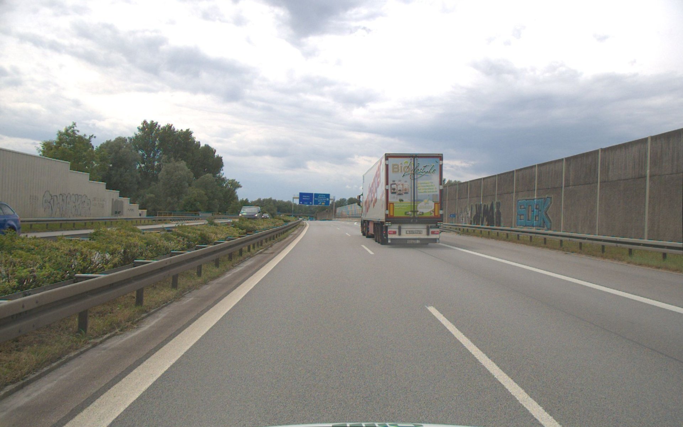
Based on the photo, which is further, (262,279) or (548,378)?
(262,279)

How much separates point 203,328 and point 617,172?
20.7 m

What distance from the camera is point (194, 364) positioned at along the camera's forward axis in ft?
19.3

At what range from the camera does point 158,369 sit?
5665mm

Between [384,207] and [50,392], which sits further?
[384,207]

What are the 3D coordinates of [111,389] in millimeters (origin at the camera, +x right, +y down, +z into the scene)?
(-2019, 1463, 4923)

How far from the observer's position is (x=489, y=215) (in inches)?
1678

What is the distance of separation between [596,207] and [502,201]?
562 inches

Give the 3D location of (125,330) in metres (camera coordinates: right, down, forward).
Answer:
(-2.88, 1.49, 7.47)

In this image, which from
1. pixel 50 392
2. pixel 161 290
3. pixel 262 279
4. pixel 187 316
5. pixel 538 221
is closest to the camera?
pixel 50 392

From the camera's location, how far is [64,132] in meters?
59.4

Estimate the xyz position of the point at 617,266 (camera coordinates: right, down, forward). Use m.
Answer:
(7.66, 1.52, 16.27)

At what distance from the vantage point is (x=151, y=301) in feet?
30.1

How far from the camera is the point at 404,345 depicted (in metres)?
6.66

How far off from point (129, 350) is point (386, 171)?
61.7ft

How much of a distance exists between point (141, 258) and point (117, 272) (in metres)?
1.25

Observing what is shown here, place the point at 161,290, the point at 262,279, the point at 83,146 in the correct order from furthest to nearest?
1. the point at 83,146
2. the point at 262,279
3. the point at 161,290

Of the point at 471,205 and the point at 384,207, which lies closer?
the point at 384,207

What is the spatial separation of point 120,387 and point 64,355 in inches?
49.7

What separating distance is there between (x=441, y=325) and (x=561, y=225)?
23503 millimetres

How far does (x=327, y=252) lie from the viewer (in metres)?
22.1

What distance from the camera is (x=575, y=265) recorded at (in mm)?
16646

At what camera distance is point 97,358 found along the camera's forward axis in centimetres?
615
